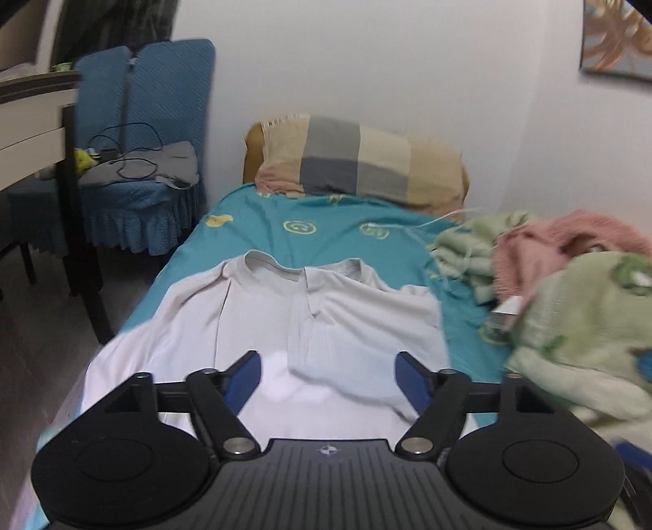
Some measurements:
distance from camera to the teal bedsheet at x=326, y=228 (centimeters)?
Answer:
70.2 centimeters
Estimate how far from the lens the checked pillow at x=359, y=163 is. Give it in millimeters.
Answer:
886 millimeters
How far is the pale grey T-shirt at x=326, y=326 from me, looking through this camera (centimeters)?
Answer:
40.5 centimeters
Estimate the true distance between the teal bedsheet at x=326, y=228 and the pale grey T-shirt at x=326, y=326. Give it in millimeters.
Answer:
350 millimeters
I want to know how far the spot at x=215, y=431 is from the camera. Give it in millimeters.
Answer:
64 millimeters
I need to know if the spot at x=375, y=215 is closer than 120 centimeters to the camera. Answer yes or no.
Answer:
Yes
